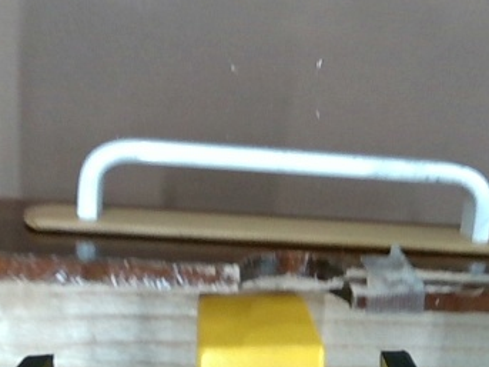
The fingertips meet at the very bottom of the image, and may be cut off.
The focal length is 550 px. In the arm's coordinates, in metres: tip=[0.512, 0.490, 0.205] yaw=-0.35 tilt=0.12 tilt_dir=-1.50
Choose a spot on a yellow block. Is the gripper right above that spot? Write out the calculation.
Yellow block: pixel (258, 342)
Where the gripper would land: (218, 183)
Error right in the image ≈ 0.014 m
Error up in the image ≈ -0.019 m
Image right, in the arm's axes = (cos(yaw), sin(yaw)) = (cos(-0.35), sin(-0.35)) = (0.939, -0.343)
Image up, in the arm's axes = (-sin(yaw), cos(yaw)) = (0.343, 0.939)
Move = error right × image right + error up × image up = 0.014 × (0.939, -0.343) + (-0.019) × (0.343, 0.939) = (0.007, -0.023) m
Goal = tip + move = (0.512, 0.490) + (0.007, -0.023) = (0.519, 0.467) m
Length of the move = √(0.007² + (-0.023)²) = 0.024 m
Lined up (within 0.02 m)? 0.024 ≥ 0.02, so no
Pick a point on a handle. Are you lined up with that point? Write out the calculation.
Handle: pixel (129, 152)
Where the gripper would land: (218, 183)
Error right in the image ≈ -0.032 m
Error up in the image ≈ 0.053 m
Image right, in the arm's axes = (cos(yaw), sin(yaw)) = (cos(-0.35), sin(-0.35)) = (0.939, -0.343)
Image up, in the arm's axes = (-sin(yaw), cos(yaw)) = (0.343, 0.939)
Move = error right × image right + error up × image up = -0.032 × (0.939, -0.343) + 0.053 × (0.343, 0.939) = (-0.012, 0.061) m
Goal = tip + move = (0.512, 0.490) + (-0.012, 0.061) = (0.500, 0.551) m
Length of the move = √((-0.012)² + 0.061²) = 0.062 m
Lined up (within 0.02 m)? 0.062 ≥ 0.02, so no
